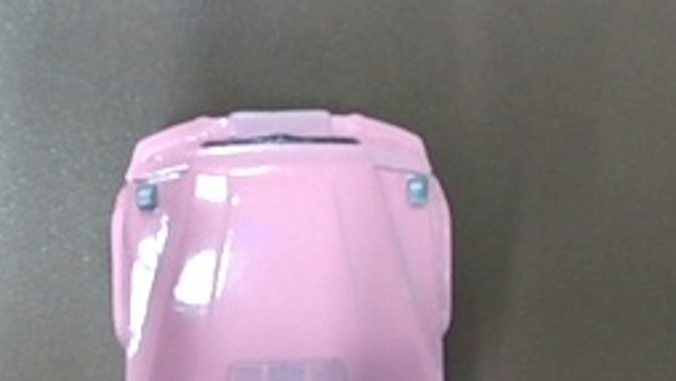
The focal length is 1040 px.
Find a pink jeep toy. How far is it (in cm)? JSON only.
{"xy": [280, 235], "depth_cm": 13.9}
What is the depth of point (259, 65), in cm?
17.1
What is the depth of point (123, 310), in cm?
14.4
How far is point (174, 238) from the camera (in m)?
0.140
